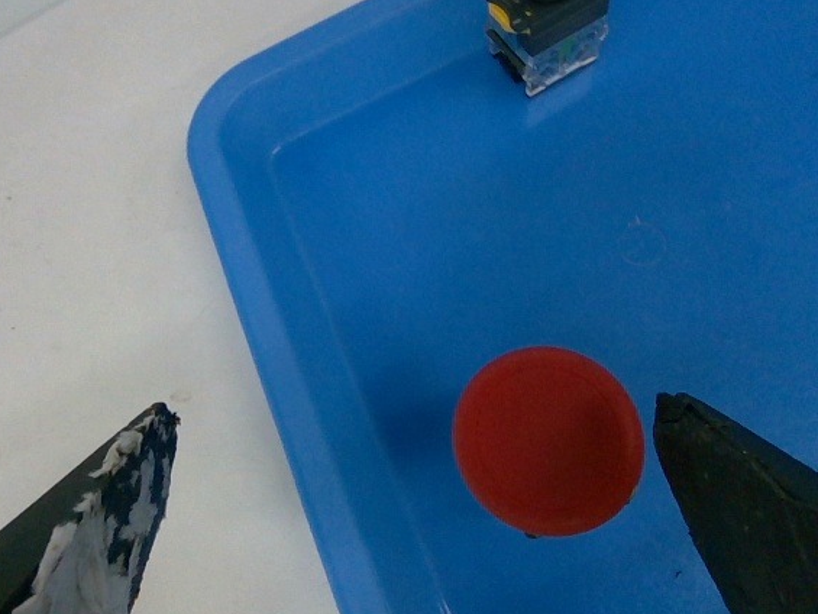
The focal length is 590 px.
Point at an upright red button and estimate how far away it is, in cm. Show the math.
Location: (549, 440)
Endpoints: (549, 346), (549, 536)
Size in the image = 536 - 346 = 190 px
True size ≈ 3.7 cm
Depth = focal length × true size / size in the image = 590 × 3.7 / 190 = 11.5 cm
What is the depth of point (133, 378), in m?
0.23
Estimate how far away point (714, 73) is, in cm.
21.6
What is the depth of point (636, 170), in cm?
20.9
